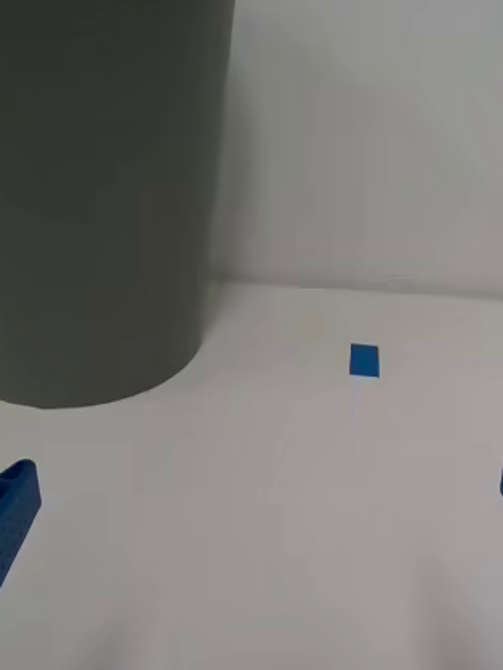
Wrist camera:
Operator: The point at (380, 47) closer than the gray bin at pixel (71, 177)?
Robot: no
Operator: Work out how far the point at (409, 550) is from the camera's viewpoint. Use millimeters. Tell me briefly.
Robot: From the lens, the point at (409, 550) is about 280 mm away.
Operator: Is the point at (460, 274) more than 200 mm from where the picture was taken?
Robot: yes
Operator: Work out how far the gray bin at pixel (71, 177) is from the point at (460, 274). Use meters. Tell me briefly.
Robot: Going straight from the gray bin at pixel (71, 177) to the point at (460, 274) covers 0.322 m.
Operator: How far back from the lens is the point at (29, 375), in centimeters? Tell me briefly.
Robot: From the viewpoint of this photo, the point at (29, 375) is 35.1 cm away.
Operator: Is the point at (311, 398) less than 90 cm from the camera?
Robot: yes
